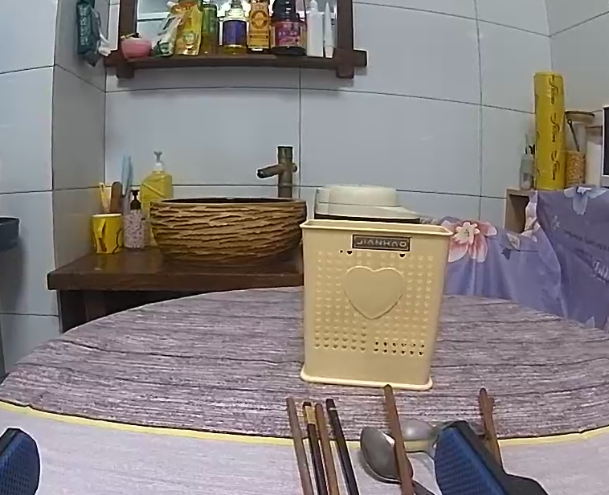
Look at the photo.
Compute the depth of the spot at pixel <319, 160> in camera coordinates. Reply in plain English. 148 cm.
What's the distance between the spot at pixel <319, 160> and the spot at pixel <358, 117>? Reply in plain English. About 18 cm apart.
how far away is the spot at pixel <378, 38> from the camera in this shot
Reply in plain English. Close to 144 cm.
Would you say the spot at pixel <358, 117> or the spot at pixel <594, 135> is farther from the camera? Reply in plain English. The spot at pixel <358, 117>, by depth.
